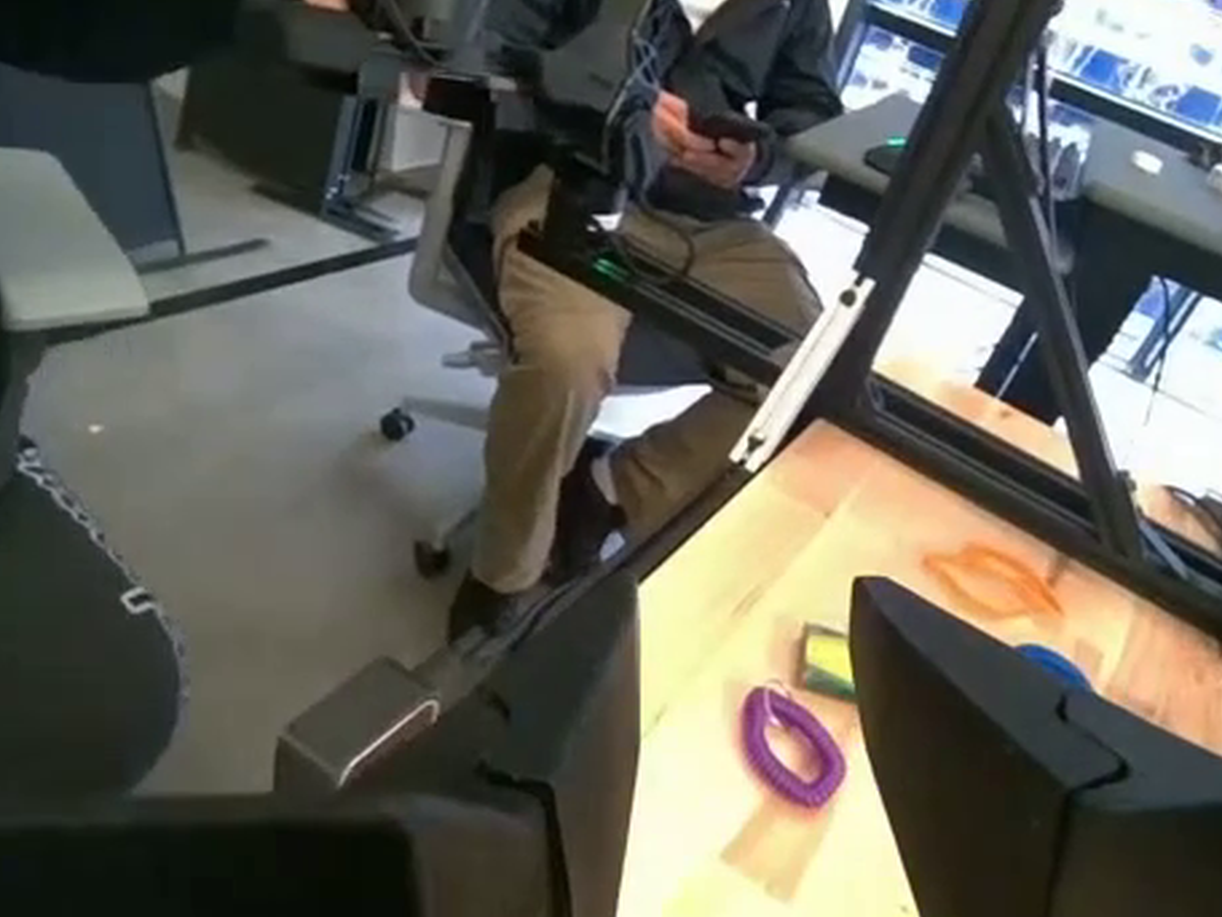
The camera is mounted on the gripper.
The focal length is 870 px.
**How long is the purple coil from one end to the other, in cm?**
Somewhere around 5.2 cm.

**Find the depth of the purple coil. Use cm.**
Maybe 38.8 cm.

